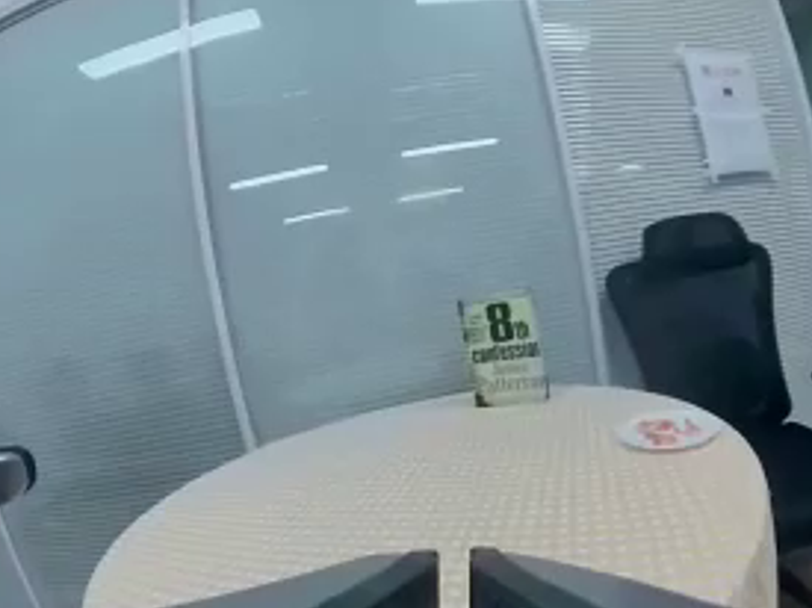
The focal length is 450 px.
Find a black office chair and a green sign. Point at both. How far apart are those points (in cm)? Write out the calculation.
Black office chair: at (716, 320), depth ≈ 120.6 cm
Green sign: at (509, 352), depth ≈ 97.3 cm
Gap across the image ≈ 65.6 cm
Depth gap = 120.6 − 97.3 = 23.3 cm
Total distance = √(gap across the image² + depth gap²) = √(65.6² + 23.3²) = 69.6 cm
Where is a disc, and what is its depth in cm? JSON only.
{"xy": [665, 435], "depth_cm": 62.8}
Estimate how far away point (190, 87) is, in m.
1.141
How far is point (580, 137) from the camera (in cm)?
130.5
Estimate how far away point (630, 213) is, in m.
1.342
